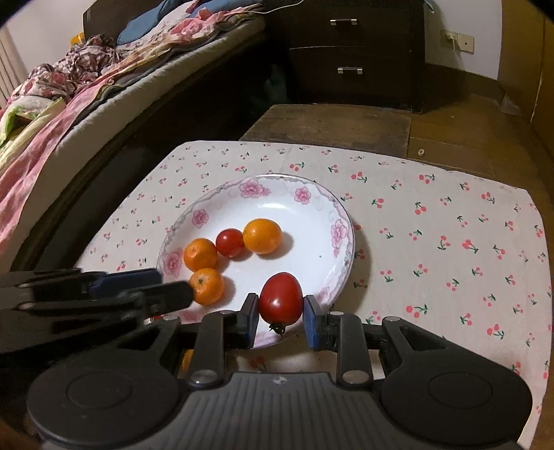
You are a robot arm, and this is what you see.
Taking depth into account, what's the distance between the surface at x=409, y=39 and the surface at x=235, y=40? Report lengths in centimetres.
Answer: About 57.3 cm.
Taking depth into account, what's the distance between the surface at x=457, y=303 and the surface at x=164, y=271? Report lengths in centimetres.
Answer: About 27.2 cm.
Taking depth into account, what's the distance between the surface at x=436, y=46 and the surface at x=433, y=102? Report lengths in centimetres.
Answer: About 34.7 cm.
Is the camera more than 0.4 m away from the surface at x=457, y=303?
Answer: no
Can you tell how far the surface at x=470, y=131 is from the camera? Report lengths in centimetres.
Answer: Estimated at 70.8 cm.
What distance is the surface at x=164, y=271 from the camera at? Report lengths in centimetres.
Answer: Roughly 23.3 cm from the viewpoint.
